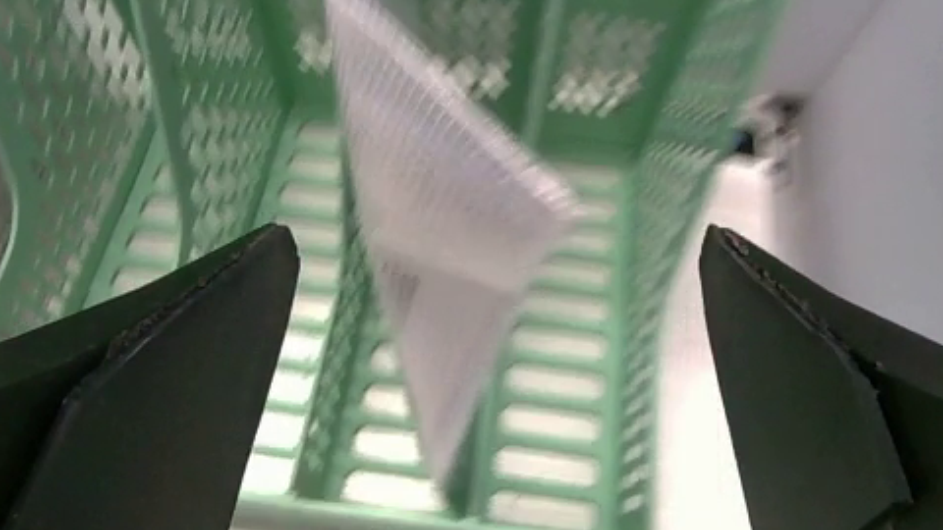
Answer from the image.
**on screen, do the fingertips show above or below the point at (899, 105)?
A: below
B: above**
A

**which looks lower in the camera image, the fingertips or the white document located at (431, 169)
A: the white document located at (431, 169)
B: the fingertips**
B

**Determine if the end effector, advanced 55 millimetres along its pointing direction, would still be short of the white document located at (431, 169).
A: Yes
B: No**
B

